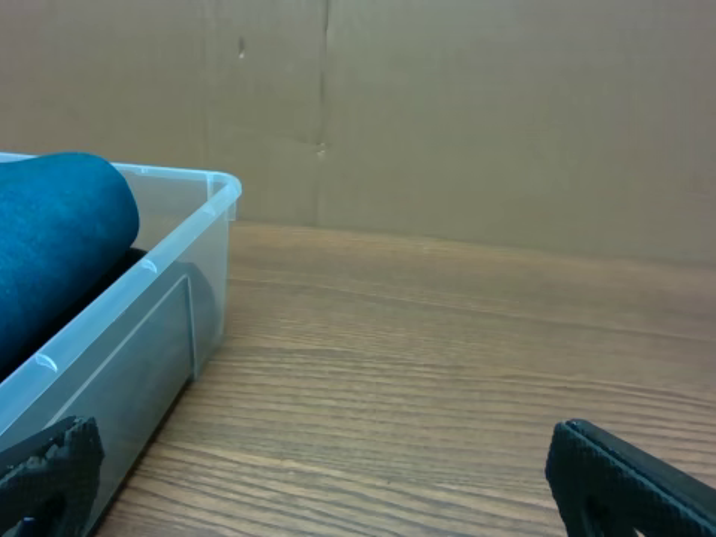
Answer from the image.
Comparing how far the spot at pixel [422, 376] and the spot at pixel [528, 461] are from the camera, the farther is the spot at pixel [422, 376].
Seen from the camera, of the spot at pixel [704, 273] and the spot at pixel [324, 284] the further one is the spot at pixel [704, 273].
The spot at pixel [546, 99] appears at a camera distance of 56 cm.
